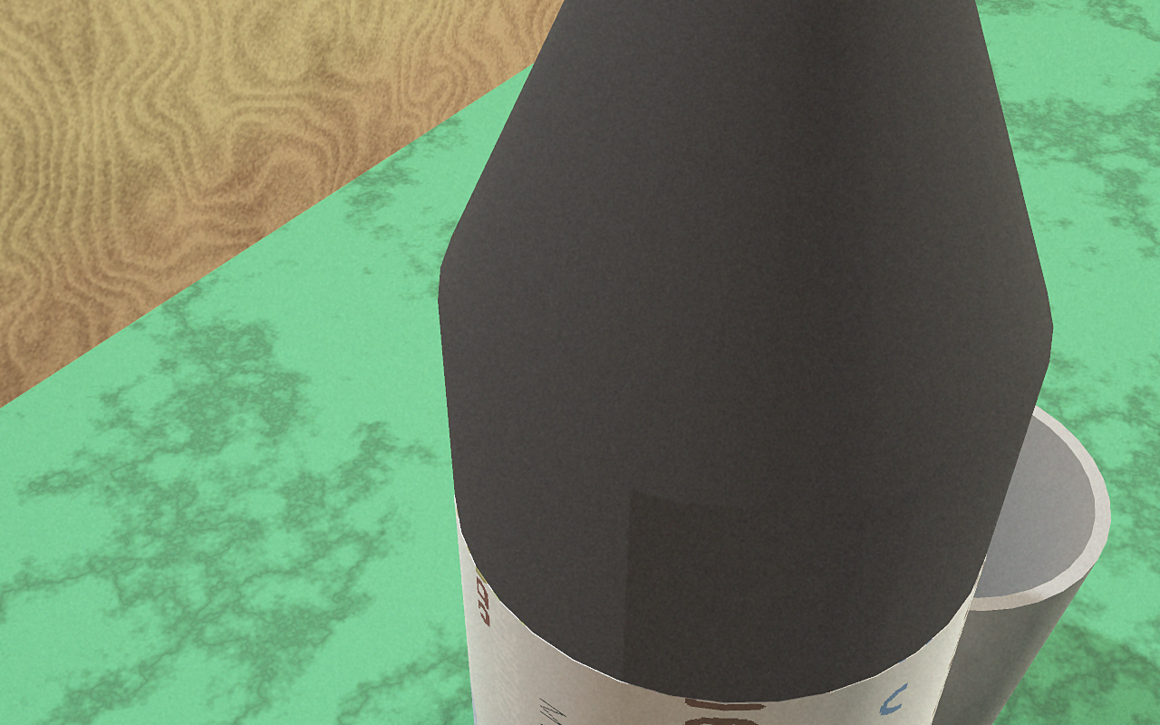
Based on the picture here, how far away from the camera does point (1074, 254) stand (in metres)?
0.475

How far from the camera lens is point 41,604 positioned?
1.181ft

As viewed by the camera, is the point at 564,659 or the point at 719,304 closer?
the point at 719,304

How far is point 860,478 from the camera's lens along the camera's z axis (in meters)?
0.140

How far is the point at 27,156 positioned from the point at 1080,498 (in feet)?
1.082

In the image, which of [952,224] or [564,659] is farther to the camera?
[564,659]

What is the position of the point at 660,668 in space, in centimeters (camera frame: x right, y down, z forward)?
(1.0, 3.7, 16.2)

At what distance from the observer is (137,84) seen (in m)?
0.449

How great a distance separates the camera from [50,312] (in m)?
0.459

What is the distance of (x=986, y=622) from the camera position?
0.253 m

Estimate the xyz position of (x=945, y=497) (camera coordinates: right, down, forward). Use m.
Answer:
(0.040, 0.015, 0.148)

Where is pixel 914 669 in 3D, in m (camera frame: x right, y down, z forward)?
(0.043, 0.040, 0.173)

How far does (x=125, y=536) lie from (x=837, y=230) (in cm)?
29.7

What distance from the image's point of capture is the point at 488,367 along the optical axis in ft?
0.496

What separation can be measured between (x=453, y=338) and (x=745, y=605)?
46 millimetres

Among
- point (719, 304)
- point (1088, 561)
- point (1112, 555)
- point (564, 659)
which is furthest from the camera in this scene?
point (1112, 555)

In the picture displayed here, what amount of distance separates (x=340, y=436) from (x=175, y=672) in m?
0.090

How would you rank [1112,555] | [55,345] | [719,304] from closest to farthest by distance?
[719,304] < [1112,555] < [55,345]

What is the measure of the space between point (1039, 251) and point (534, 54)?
0.262 metres

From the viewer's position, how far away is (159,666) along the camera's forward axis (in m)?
0.345

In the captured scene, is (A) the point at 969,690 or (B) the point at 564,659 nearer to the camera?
(B) the point at 564,659

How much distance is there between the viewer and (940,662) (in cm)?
18.1

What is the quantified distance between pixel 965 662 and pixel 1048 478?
4.9cm
